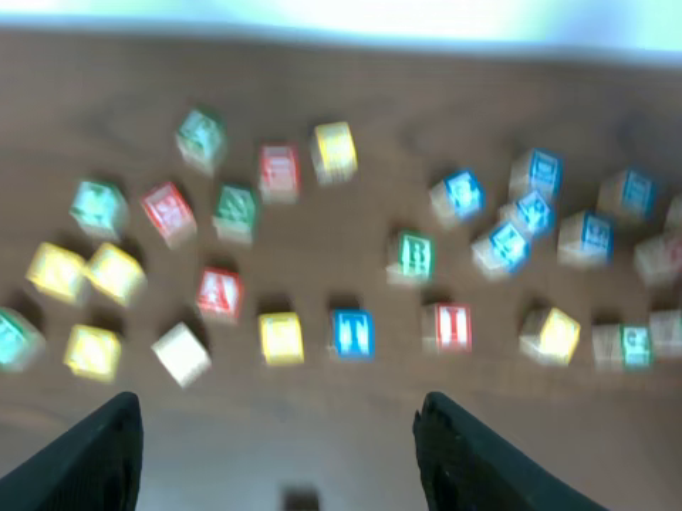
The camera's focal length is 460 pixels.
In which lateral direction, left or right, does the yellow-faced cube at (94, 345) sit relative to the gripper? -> left
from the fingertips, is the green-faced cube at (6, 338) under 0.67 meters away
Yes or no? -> yes
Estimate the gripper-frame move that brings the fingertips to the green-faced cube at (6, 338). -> left: 0.192 meters, down: 0.125 meters and forward: 0.196 meters
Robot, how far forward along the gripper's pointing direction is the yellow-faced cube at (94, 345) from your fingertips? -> 0.200 meters
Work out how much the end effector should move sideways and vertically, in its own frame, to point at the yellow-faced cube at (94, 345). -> left: 0.132 meters and down: 0.133 meters
